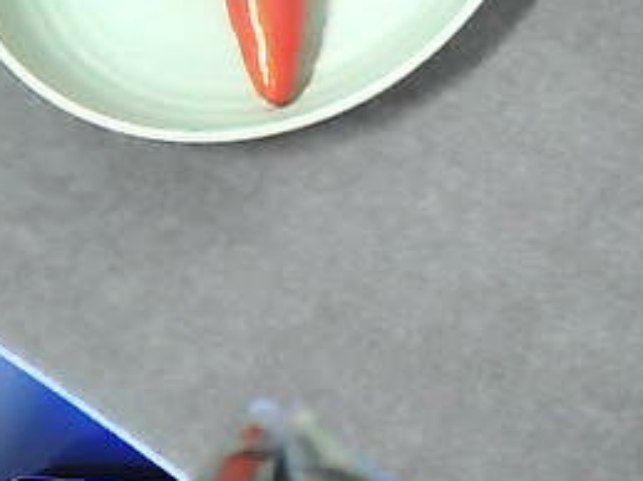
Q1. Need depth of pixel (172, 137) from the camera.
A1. 13.6 inches.

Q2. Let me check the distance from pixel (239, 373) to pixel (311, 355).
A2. 0.9 inches.

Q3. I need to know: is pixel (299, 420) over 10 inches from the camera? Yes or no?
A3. Yes.

